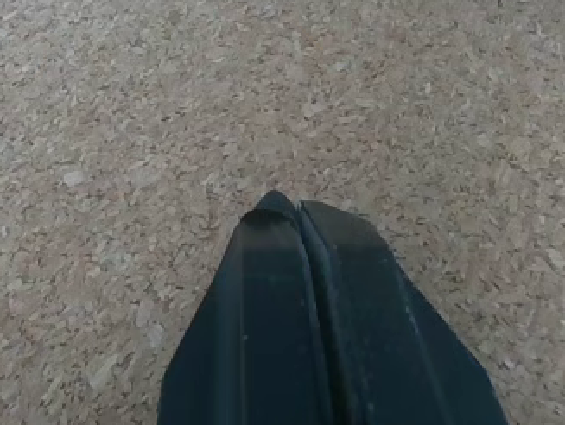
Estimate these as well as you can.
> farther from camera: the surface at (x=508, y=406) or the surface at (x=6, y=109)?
the surface at (x=6, y=109)
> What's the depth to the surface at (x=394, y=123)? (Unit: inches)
4.8 inches
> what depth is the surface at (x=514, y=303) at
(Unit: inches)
4.0 inches
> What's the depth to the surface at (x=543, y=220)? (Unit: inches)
4.3 inches
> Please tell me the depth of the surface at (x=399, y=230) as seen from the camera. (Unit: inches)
4.3 inches
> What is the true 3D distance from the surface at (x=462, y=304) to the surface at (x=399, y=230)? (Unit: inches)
0.6 inches
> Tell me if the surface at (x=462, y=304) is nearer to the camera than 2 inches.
nope
